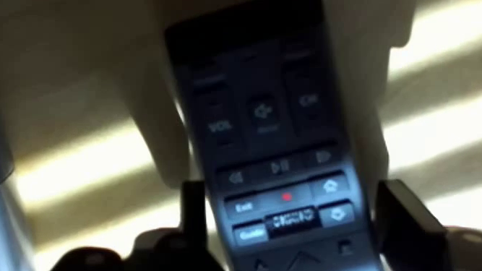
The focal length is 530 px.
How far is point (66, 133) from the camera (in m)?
0.170
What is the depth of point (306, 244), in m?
0.153
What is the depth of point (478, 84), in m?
0.157
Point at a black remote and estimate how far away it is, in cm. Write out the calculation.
Location: (249, 51)
Endpoints: (207, 187), (351, 155)
Size in pixels = √((351 − 207)² + (187 − 155)²) = 148 px
Physical size ≈ 4.1 cm
Distance from the camera = focal length × physical size ÷ size in pixels = 530 × 4.1 ÷ 148 = 14.7 cm
